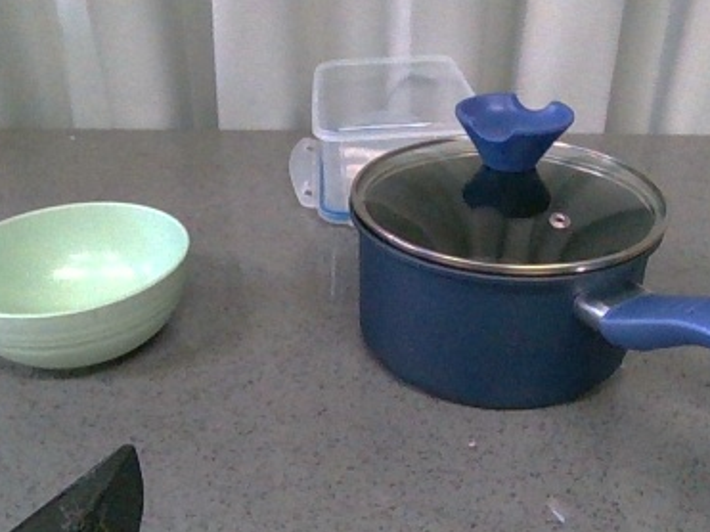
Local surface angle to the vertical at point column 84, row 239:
21 degrees
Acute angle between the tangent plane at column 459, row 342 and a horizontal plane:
85 degrees
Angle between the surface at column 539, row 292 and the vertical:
6 degrees
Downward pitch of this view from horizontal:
29 degrees
